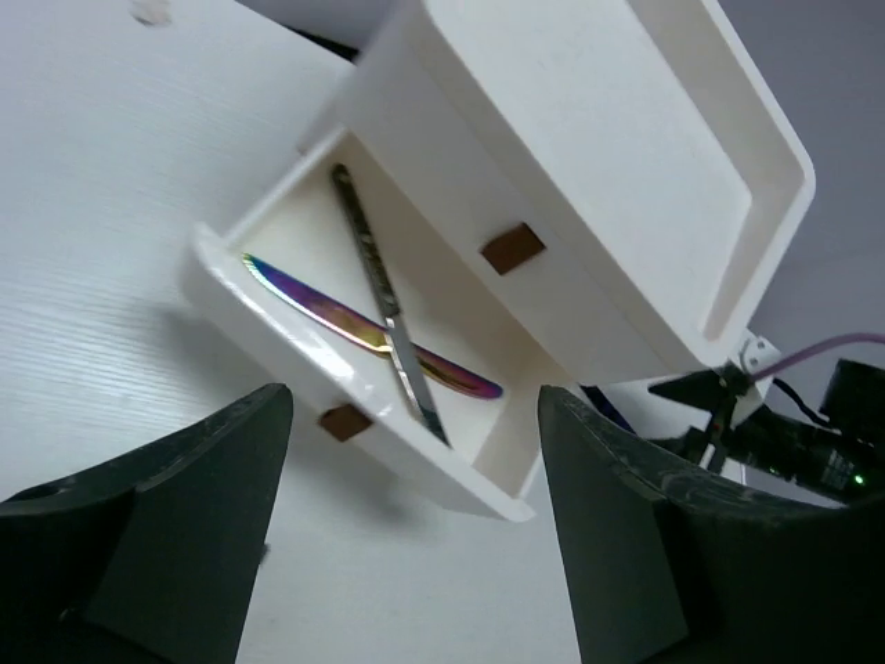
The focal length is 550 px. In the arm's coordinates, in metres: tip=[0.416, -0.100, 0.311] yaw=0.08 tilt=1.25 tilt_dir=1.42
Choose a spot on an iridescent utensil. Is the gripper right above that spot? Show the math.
Iridescent utensil: at (349, 324)
Where the gripper would land: (189, 458)
Gap right in the image ≈ 0.074 m
Gap up in the image ≈ 0.088 m
Image right, in the arm's axes = (cos(yaw), sin(yaw)) = (cos(0.08), sin(0.08)) = (0.997, 0.080)
Image up, in the arm's axes = (-sin(yaw), cos(yaw)) = (-0.080, 0.997)
Move = gap right * image right + gap up * image up = 0.074 * (0.997, 0.080) + 0.088 * (-0.080, 0.997) = (0.067, 0.094) m
New position = tip + move = (0.416, -0.100) + (0.067, 0.094) = (0.483, -0.006) m
Length of the move = sqrt(0.067^2 + 0.094^2) = 0.115 m
Lined up (within 0.02 m)? 0.115 >= 0.02, so no
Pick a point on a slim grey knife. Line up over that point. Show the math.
Slim grey knife: at (407, 363)
Where the gripper would land: (189, 458)
Gap right in the image ≈ 0.119 m
Gap up in the image ≈ 0.067 m
Image right, in the arm's axes = (cos(yaw), sin(yaw)) = (cos(0.08), sin(0.08)) = (0.997, 0.080)
Image up, in the arm's axes = (-sin(yaw), cos(yaw)) = (-0.080, 0.997)
Move = gap right * image right + gap up * image up = 0.119 * (0.997, 0.080) + 0.067 * (-0.080, 0.997) = (0.113, 0.076) m
New position = tip + move = (0.416, -0.100) + (0.113, 0.076) = (0.529, -0.024) m
Length of the move = sqrt(0.113^2 + 0.076^2) = 0.136 m
Lined up before the move (within 0.02 m)? 0.136 >= 0.02, so no
